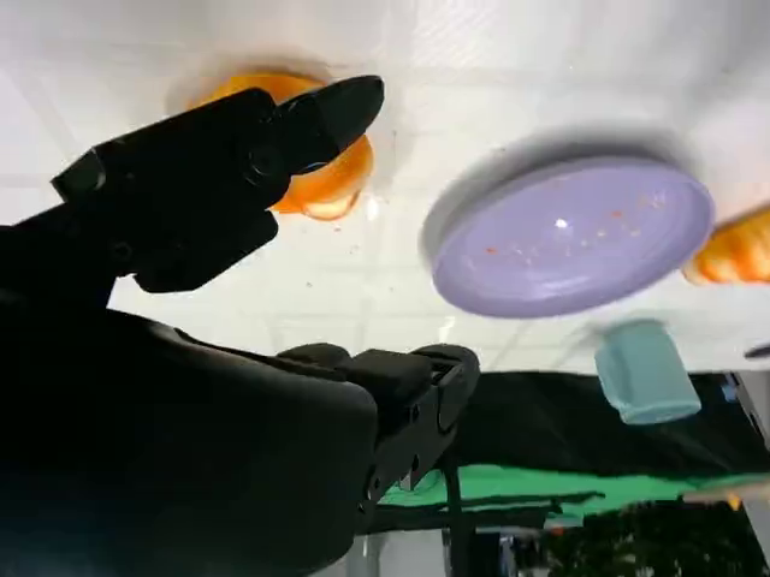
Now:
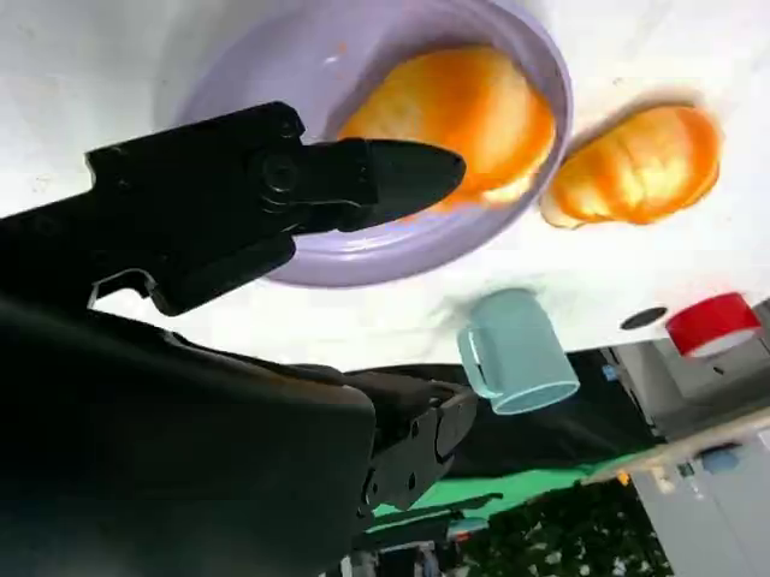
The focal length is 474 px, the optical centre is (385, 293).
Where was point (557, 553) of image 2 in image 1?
[648, 570]
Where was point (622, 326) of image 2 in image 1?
[746, 355]
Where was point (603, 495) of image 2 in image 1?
[706, 517]
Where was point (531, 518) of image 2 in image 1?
[623, 528]
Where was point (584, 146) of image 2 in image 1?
[726, 230]
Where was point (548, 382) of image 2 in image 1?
[671, 399]
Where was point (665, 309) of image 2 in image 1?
out of view
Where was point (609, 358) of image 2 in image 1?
[730, 380]
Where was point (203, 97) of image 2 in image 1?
[468, 208]
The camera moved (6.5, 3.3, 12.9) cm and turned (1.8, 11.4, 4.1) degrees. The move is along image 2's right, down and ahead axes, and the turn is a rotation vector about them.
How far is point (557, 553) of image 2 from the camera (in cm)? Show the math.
In image 1: (648, 570)
Lens distortion: small
Without the rotation = (648, 570) rotated by (-1.8, -11.4, -4.1) degrees = (557, 550)
Disparity in y = 550 − 553 = -3 px, too small to triangulate
Estimated depth ≈ 351.6 cm
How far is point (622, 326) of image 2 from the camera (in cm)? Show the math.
In image 1: (746, 355)
Lens distortion: small
Without the rotation = (746, 355) rotated by (-1.8, -11.4, -4.1) degrees = (620, 342)
Disparity in y = 342 − 326 = 16 px
Pixels from centre = 342 − 293 = 49 px
Depth = (focal length × move down − pixels from centre × move ahead) ÷ disparity = (474 × 3.3 − 49 × 12.9) ÷ 16 = (1564.2 − 632.1) ÷ 16 = 932.1 ÷ 16 = 58.3 cm
